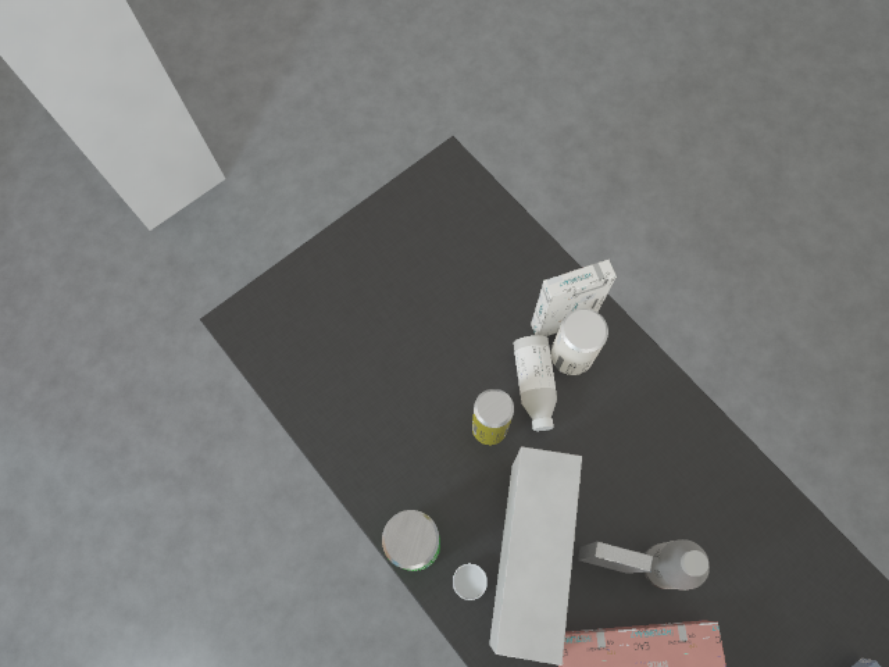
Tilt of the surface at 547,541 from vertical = 90 deg
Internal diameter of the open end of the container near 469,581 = 2 inches
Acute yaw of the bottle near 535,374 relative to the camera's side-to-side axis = 84 deg
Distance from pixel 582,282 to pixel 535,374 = 6 inches
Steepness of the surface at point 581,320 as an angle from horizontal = 0 deg
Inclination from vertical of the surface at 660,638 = 90 deg
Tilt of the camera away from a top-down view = 19 deg
